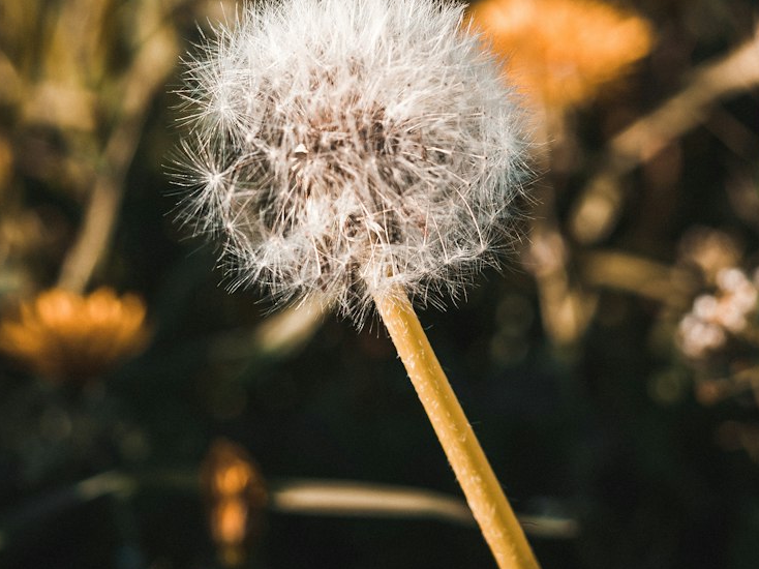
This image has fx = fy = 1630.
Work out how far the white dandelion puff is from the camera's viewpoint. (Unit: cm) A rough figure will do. 20cm or so.
